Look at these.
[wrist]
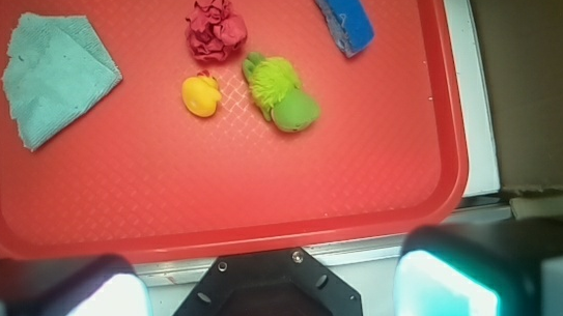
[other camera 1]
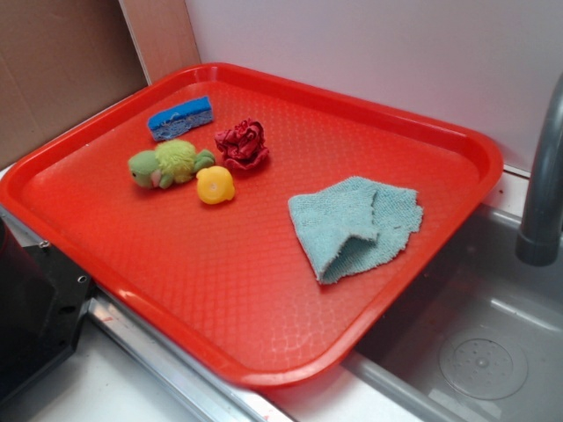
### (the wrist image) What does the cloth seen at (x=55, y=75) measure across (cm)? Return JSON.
{"result_cm": 8.6}

